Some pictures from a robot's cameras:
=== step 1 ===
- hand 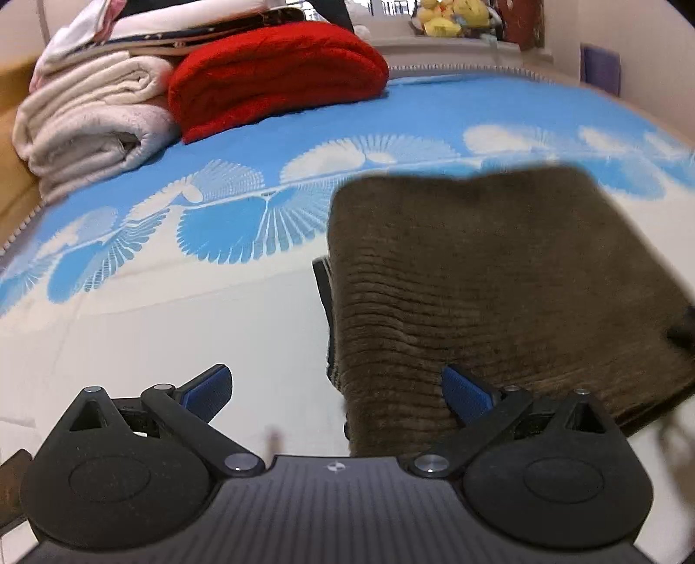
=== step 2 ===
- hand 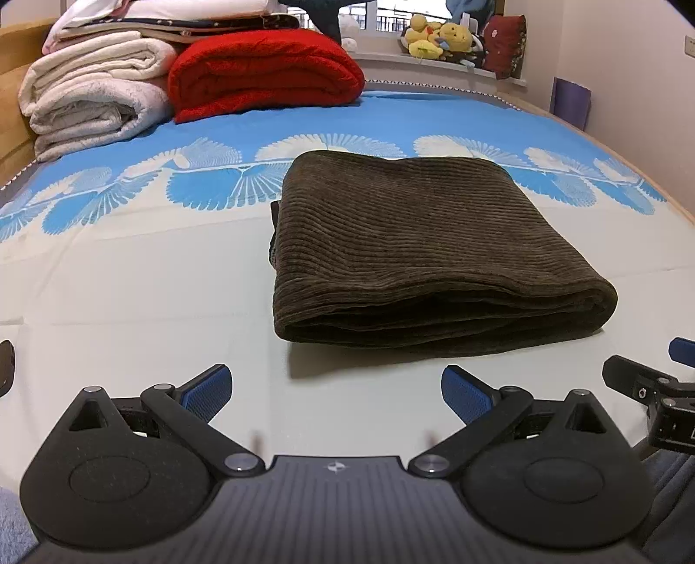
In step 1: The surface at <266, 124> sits 697 mm from the camera.
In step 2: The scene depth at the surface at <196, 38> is 683 mm.
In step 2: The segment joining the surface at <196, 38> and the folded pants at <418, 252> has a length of 983 mm.
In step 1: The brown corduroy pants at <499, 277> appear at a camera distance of 193 mm.
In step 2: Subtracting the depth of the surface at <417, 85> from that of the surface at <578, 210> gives -719 mm.
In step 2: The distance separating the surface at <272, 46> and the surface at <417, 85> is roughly 759 mm.
